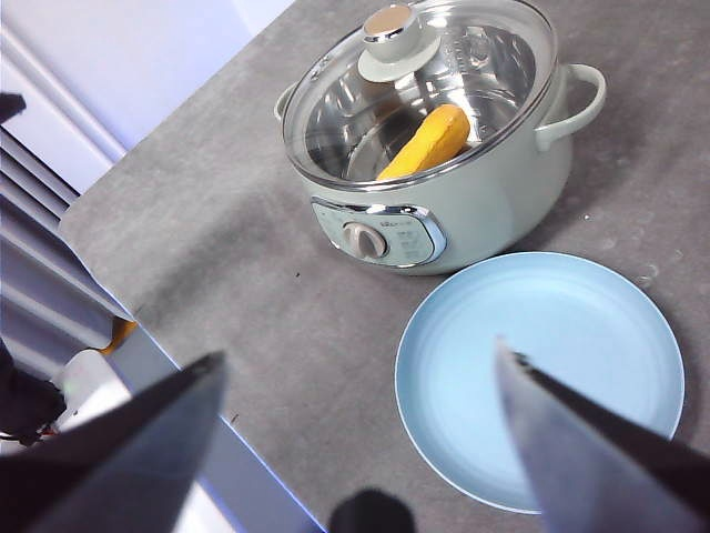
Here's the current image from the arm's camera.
The yellow corn is positioned to the gripper's right.
The arm's lateral step to align the jaws with the plate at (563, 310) is 16 centimetres right.
Ignoring sideways offset, the plate is ahead of the fingertips along the gripper's axis by 25 centimetres.
To be level with the yellow corn, the gripper must still advance 35 centimetres.
The approach-axis offset between the TCP and the knob at (366, 243) is 27 centimetres.
